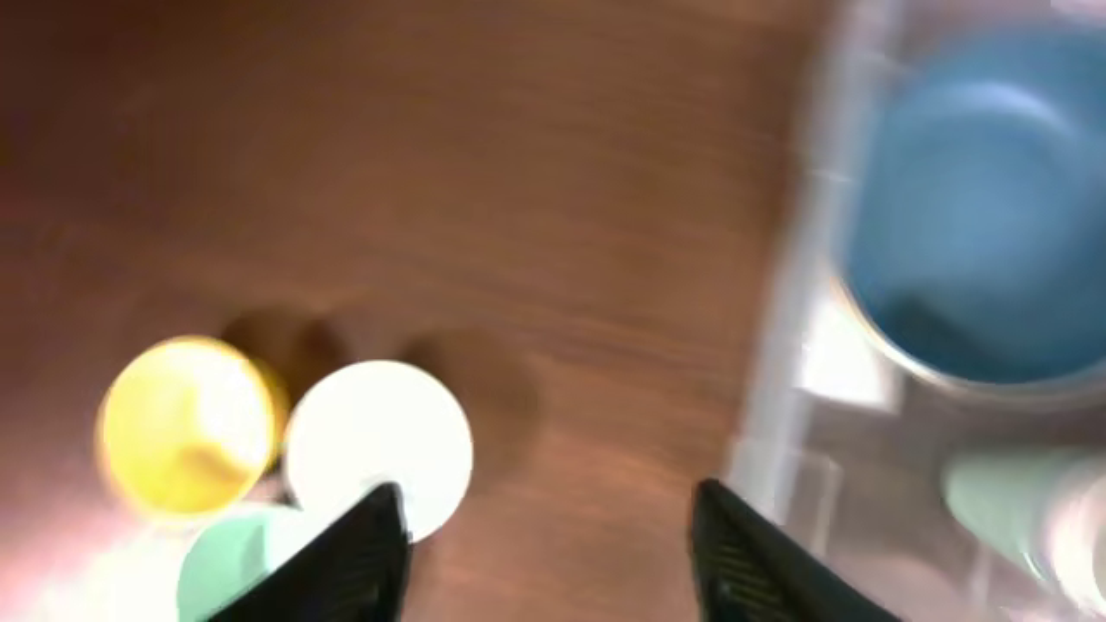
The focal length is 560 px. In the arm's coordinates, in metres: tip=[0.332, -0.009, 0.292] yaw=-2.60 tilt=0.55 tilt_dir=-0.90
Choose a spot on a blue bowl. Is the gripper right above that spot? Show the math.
Blue bowl: pixel (977, 251)
Going straight down, the gripper lands at: (584, 397)
Gap right in the image ≈ 0.254 m
Gap up in the image ≈ 0.099 m
Image right, in the arm's axes = (cos(yaw), sin(yaw)) = (cos(-2.60), sin(-2.60)) = (-0.857, -0.516)
Image up, in the arm's axes = (-sin(yaw), cos(yaw)) = (0.516, -0.857)
Move = gap right × image right + gap up × image up = 0.254 × (-0.857, -0.516) + 0.099 × (0.516, -0.857) = (-0.167, -0.216) m
Target = tip + move = (0.332, -0.009) + (-0.167, -0.216) = (0.165, -0.225) m
Length of the move = √((-0.167)² + (-0.216)²) = 0.273 m
Lined up (within 0.02 m)? 0.273 ≥ 0.02, so no
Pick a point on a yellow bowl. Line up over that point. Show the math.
Yellow bowl: pixel (194, 408)
Going straight down, the gripper lands at: (584, 397)
Gap right in the image ≈ -0.292 m
Gap up in the image ≈ -0.014 m
Image right, in the arm's axes = (cos(yaw), sin(yaw)) = (cos(-2.60), sin(-2.60)) = (-0.857, -0.516)
Image up, in the arm's axes = (-sin(yaw), cos(yaw)) = (0.516, -0.857)
Move = gap right × image right + gap up × image up = -0.292 × (-0.857, -0.516) + (-0.014) × (0.516, -0.857) = (0.243, 0.163) m
Target = tip + move = (0.332, -0.009) + (0.243, 0.163) = (0.575, 0.154) m
Length of the move = √(0.243² + 0.163²) = 0.293 m
Already lined up (within 0.02 m)? 0.293 ≥ 0.02, so no
